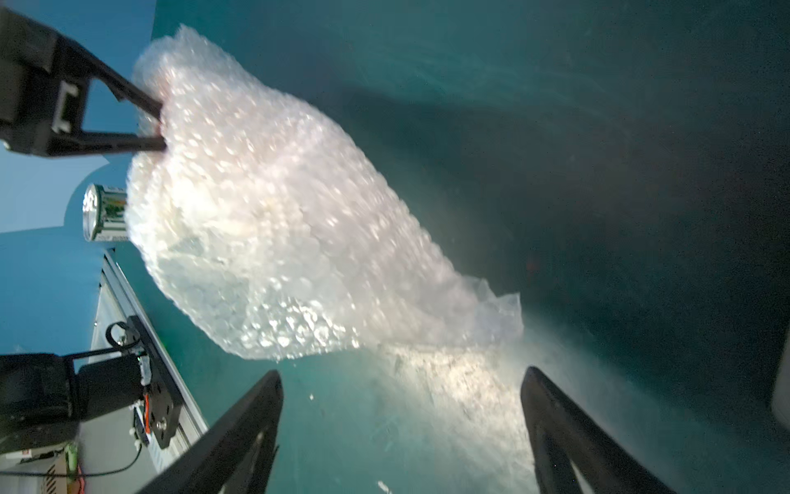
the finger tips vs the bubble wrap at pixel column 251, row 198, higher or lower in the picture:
lower
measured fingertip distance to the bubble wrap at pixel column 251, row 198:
10.2 centimetres
